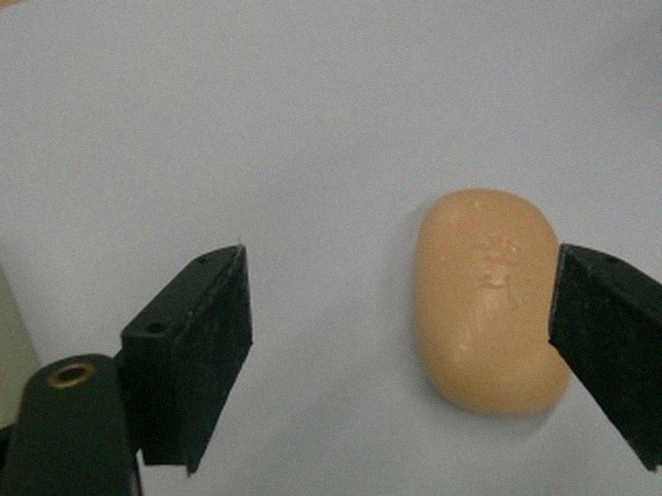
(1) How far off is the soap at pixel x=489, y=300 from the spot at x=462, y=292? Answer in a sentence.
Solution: It's about 0.4 inches.
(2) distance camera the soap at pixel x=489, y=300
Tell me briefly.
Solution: 5.9 inches or so.
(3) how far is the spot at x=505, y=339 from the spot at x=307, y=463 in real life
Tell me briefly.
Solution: 3.1 inches or so.
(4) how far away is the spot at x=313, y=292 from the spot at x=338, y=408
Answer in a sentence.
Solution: I get 1.9 inches.
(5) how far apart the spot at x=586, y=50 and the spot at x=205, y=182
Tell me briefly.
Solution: Close to 9.4 inches.
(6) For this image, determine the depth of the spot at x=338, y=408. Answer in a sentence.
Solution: I'd estimate 6.3 inches.
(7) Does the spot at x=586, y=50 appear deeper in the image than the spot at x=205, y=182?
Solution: Yes.
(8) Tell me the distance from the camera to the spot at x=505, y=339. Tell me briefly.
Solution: About 5.7 inches.
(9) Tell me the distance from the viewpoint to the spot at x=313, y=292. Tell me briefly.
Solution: Estimated at 7.2 inches.
